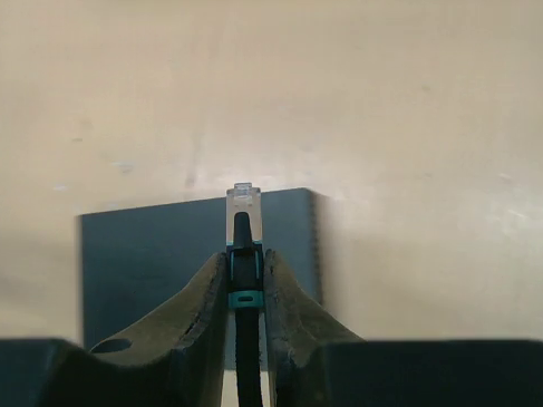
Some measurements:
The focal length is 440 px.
Any idea how far the box at (161, 272) is from the spot at pixel (187, 397)? Reply in plain English.
In the real scene, the box at (161, 272) and the spot at pixel (187, 397) are separated by 0.208 meters, point to point.
How far is the box at (161, 272) from where the picture was taken? Reply in plain English.
In this image, the depth of the box at (161, 272) is roughly 0.265 meters.
What distance separates the spot at pixel (112, 182) from the camera? Reply in plain English.
The spot at pixel (112, 182) has a depth from the camera of 0.315 meters.
how much further back is the spot at pixel (99, 249) compared to the spot at pixel (478, 254)
Reply in plain English.
The distance from the camera to the spot at pixel (99, 249) minus the distance to the spot at pixel (478, 254) comes out to 0.049 meters.
